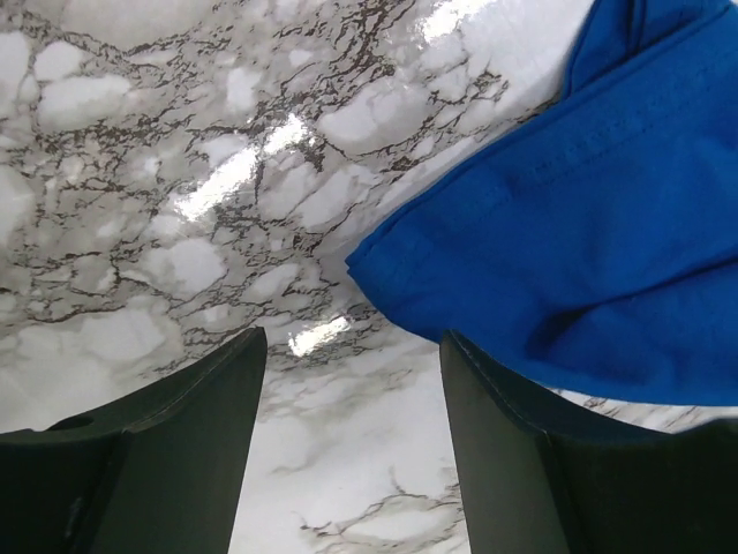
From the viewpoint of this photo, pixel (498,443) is 3.2 inches away.
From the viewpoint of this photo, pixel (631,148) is 6.1 inches away.
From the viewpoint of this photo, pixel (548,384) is 7.2 inches away.
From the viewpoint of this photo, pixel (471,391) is 4.1 inches away.
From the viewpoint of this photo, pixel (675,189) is 6.4 inches away.
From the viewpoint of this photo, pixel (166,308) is 7.3 inches away.
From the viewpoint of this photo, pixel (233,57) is 6.1 inches away.
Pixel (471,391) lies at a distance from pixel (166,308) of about 5.3 inches.
